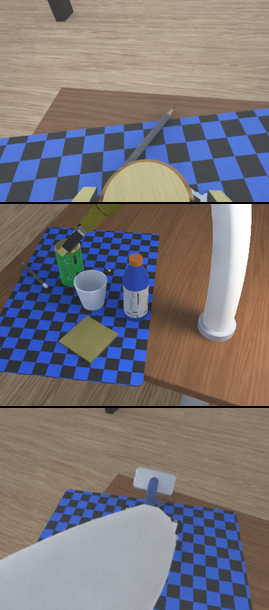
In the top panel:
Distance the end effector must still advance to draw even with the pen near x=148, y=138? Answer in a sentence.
The forward distance from the fingertips along the gripper's axis to the pen near x=148, y=138 is 15.8cm.
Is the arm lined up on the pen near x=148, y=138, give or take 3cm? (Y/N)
Y.
